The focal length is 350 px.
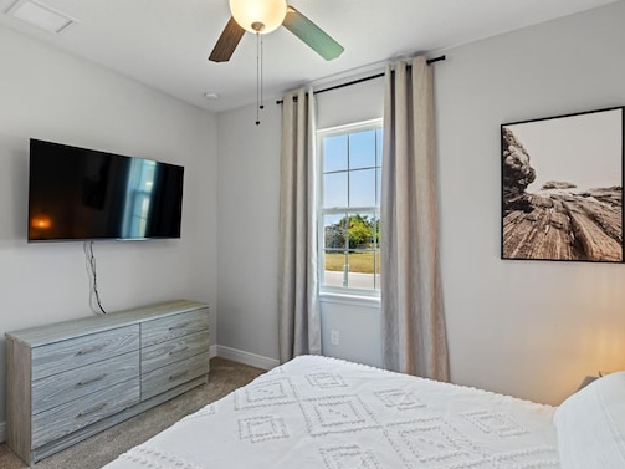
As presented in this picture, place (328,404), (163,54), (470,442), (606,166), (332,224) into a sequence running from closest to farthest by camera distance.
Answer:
(470,442) < (328,404) < (606,166) < (163,54) < (332,224)

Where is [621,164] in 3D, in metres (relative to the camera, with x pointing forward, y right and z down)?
(2.11, 1.83, -0.41)

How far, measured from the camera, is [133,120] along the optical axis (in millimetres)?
3106

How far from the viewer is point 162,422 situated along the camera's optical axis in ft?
8.23

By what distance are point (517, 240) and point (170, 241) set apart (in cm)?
300

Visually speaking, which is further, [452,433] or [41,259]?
[41,259]

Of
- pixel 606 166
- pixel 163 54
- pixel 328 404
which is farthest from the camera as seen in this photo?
pixel 163 54

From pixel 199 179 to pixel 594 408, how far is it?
11.6 ft

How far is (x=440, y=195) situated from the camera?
270cm

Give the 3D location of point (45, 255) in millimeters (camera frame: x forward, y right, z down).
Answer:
(2487, -1958, 156)

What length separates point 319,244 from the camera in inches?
131

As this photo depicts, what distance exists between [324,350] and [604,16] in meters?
3.10

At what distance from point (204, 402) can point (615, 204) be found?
3194mm

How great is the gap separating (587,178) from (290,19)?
78.5 inches

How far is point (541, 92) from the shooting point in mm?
2379

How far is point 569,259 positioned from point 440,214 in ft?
2.78

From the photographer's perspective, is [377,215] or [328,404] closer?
[328,404]

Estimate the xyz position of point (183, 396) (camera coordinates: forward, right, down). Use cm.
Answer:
(291, -111, 138)

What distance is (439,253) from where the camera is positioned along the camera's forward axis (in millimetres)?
2682

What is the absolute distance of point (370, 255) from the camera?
314cm

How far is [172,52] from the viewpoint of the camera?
265cm

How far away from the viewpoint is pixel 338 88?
3.18m

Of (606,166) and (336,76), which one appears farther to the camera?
(336,76)
